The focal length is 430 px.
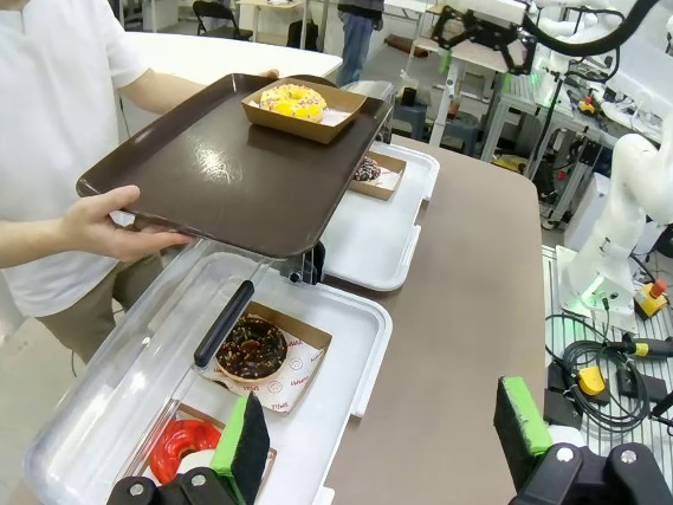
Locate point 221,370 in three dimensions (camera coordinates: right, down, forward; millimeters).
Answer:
(-134, 135, 469)

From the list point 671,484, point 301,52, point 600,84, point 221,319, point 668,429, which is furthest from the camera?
point 600,84

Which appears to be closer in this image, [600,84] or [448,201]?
[448,201]

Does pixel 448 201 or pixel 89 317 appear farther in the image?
pixel 448 201

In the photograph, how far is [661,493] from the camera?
63 mm

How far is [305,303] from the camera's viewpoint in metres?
0.578

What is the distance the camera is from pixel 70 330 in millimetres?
668

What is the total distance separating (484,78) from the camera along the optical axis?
2.563 meters

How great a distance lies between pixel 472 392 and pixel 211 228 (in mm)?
377

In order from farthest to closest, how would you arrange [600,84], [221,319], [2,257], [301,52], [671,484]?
[600,84] > [301,52] > [671,484] > [2,257] > [221,319]

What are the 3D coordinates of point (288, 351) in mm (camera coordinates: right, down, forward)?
(-61, 123, 517)

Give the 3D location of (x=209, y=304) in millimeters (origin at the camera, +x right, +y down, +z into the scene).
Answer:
(-170, 68, 553)

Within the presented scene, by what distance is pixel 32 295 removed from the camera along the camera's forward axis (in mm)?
566

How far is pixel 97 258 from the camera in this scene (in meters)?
0.632

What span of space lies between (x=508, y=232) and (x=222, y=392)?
0.597 meters

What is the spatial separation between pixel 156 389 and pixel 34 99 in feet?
1.308

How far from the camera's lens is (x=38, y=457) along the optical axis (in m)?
0.353

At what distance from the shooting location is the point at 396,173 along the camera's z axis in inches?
34.16

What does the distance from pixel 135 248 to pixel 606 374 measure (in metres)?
0.813

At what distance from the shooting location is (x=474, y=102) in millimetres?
2476

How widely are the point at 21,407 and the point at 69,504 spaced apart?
1.199 metres

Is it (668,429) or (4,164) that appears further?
(668,429)

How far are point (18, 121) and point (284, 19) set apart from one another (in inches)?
125.68
